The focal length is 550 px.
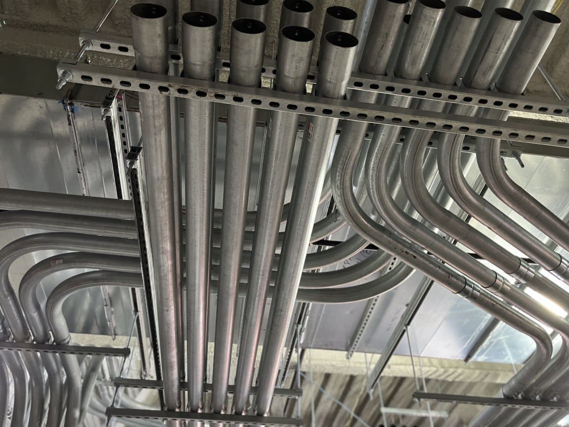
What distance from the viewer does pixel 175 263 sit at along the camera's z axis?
2028mm

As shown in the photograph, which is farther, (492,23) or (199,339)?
(199,339)

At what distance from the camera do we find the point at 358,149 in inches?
69.0

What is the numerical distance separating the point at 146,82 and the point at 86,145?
43.1 inches

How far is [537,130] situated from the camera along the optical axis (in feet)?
4.92

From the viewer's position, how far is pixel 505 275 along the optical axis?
112 inches

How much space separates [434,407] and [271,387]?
332 centimetres

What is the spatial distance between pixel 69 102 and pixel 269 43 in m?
0.84

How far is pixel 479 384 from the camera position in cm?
494

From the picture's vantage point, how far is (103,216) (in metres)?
2.25

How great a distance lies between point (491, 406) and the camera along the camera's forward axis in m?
3.41

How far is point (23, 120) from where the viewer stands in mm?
2225

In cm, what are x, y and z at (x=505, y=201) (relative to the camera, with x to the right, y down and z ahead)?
(78, -4, 192)

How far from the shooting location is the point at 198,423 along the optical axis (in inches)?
120

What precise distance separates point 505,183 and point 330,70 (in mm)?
845

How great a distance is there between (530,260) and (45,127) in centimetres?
238

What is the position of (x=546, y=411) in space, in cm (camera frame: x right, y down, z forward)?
(156, 118, 325)

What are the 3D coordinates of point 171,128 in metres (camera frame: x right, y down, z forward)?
(-0.36, -0.27, 1.73)

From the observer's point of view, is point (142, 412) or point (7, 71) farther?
point (142, 412)

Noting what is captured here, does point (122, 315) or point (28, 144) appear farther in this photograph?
point (122, 315)

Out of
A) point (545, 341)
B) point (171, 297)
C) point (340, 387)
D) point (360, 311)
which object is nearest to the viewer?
point (171, 297)

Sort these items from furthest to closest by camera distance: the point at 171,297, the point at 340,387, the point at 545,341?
the point at 340,387 > the point at 545,341 > the point at 171,297

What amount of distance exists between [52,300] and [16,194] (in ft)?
2.29
